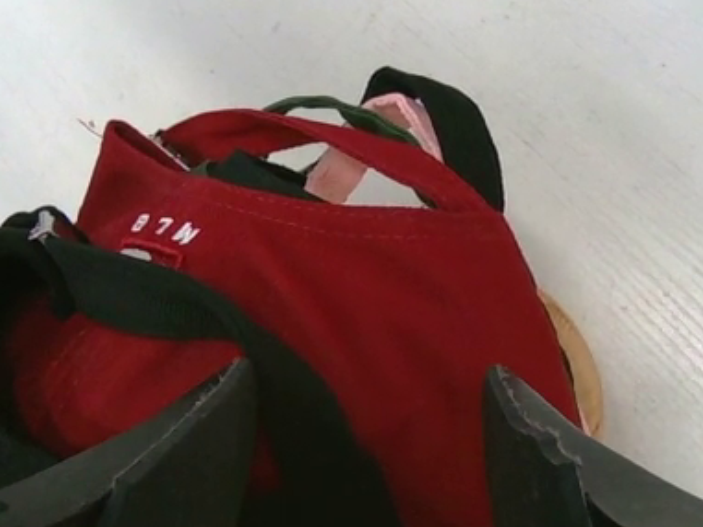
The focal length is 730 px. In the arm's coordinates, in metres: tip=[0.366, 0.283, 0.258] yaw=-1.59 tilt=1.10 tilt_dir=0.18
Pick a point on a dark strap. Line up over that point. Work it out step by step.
Dark strap: pixel (464, 137)
Where the gripper would land: (375, 382)
Gap right in the picture ≈ 0.008 m
Gap up in the picture ≈ 0.072 m
Picture right, in the arm's axes = (cos(yaw), sin(yaw)) = (cos(-1.59), sin(-1.59)) = (-0.019, -1.000)
Picture up, in the arm's axes = (-sin(yaw), cos(yaw)) = (1.000, -0.019)
Move = gap right · picture right + gap up · picture up = 0.008 · (-0.019, -1.000) + 0.072 · (1.000, -0.019) = (0.072, -0.009) m
Goal = tip + move = (0.366, 0.283) + (0.072, -0.009) = (0.438, 0.274) m
Length of the move = √(0.072² + (-0.009)²) = 0.073 m
Lined up already (within 0.02 m)? 0.073 ≥ 0.02, so no
